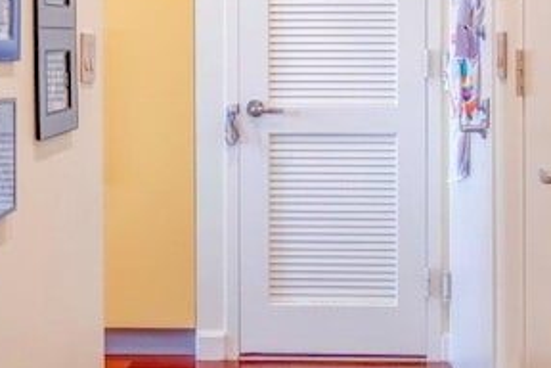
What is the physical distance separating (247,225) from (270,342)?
1.51 ft

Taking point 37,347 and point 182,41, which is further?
point 182,41

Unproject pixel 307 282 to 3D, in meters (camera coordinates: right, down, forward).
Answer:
(0.12, 0.38, 3.83)

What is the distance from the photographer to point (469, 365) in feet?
10.8

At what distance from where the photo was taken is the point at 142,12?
12.2ft

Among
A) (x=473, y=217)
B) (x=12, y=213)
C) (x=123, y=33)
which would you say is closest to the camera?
(x=12, y=213)

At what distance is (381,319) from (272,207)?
593 millimetres

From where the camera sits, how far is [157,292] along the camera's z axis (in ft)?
12.6

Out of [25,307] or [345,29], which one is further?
[345,29]

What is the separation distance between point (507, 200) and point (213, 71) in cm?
156

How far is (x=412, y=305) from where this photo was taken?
3832mm

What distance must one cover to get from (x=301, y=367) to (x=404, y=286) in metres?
0.50

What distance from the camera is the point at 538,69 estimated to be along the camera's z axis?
2074 millimetres

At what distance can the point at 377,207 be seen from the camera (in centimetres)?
380

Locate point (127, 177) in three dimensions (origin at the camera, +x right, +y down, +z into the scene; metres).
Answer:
(-0.58, -0.03, 3.80)

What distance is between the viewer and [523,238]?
7.54 feet

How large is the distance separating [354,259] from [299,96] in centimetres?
66

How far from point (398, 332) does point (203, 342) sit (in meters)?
0.75

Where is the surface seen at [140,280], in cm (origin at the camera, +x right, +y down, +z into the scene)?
(-53, 37, 384)

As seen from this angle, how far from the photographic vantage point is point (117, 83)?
12.4 ft

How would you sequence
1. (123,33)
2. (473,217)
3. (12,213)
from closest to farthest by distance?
1. (12,213)
2. (473,217)
3. (123,33)

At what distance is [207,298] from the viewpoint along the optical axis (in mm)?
3834

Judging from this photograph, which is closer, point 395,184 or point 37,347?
point 37,347
